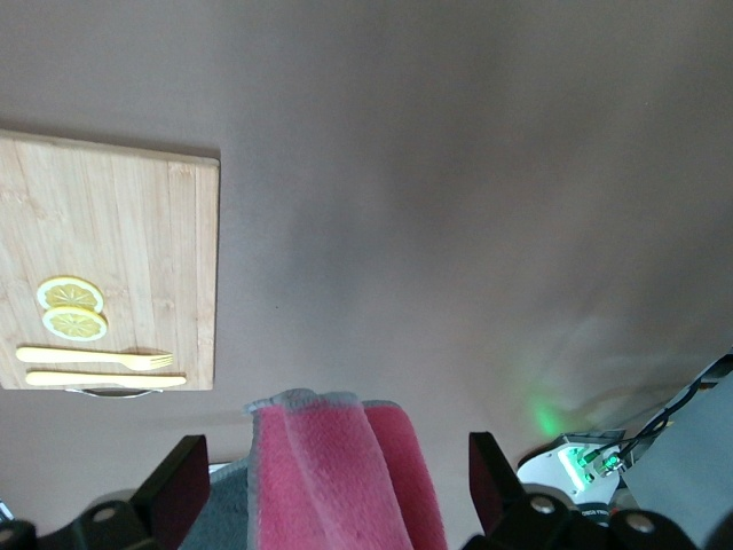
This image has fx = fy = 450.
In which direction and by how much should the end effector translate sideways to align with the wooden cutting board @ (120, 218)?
Just about 216 mm left.
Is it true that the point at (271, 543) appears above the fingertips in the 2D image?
No.
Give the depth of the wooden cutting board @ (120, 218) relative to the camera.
Estimated at 406 mm.
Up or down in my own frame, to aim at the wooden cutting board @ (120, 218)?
Nudge it up.
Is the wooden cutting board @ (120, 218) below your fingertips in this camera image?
No.
